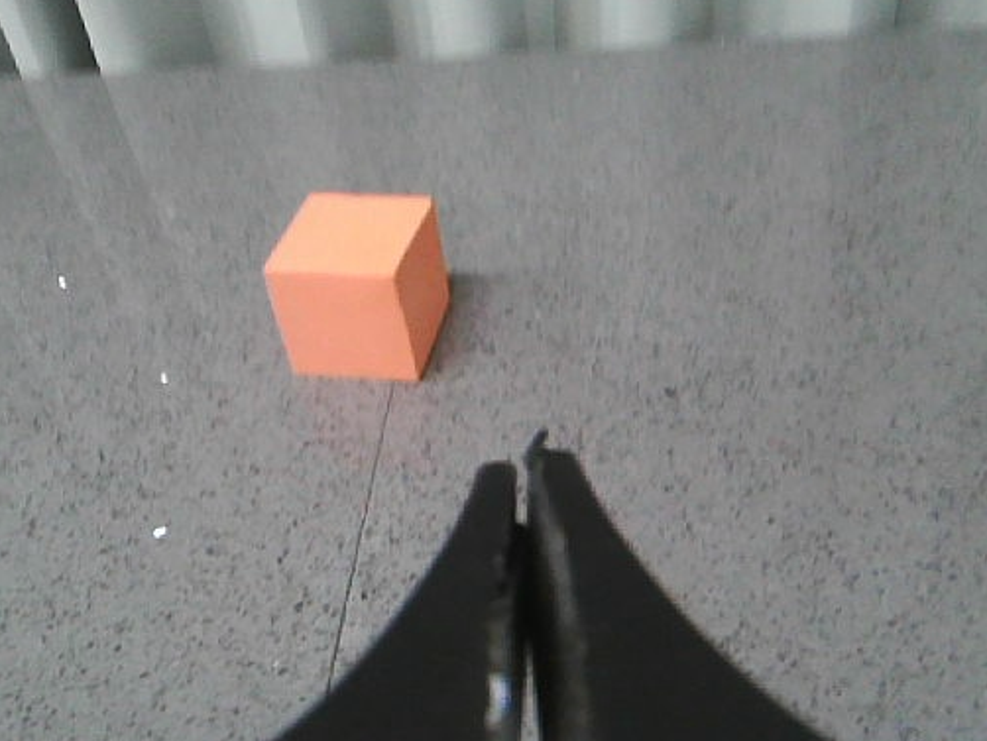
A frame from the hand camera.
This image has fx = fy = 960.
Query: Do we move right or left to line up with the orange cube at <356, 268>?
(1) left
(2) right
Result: (1)
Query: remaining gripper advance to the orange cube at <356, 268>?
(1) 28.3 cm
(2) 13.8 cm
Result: (1)
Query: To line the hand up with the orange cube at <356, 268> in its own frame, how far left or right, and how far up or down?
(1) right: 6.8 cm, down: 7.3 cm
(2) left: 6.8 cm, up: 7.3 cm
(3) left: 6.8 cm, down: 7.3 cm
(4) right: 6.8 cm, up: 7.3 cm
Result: (3)
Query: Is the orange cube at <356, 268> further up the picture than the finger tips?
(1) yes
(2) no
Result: (1)
